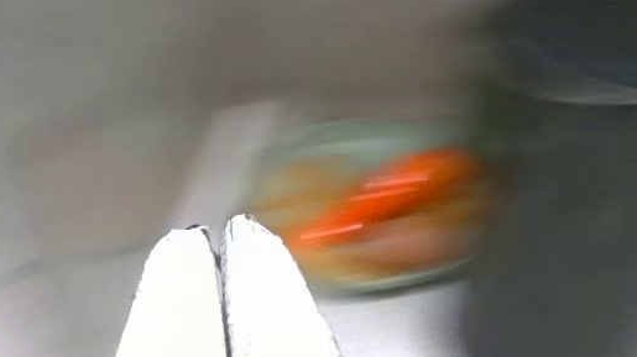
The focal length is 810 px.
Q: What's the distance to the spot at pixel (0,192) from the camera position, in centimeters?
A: Somewhere near 35.7 centimeters.
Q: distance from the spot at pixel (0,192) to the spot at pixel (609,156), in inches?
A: Roughly 11.1 inches.
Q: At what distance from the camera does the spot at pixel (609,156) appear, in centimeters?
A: The depth is 41.6 centimeters.
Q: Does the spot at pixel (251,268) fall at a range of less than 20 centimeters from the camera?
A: yes
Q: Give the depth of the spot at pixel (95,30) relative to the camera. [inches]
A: That's 17.8 inches.
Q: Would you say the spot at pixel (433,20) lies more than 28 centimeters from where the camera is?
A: yes
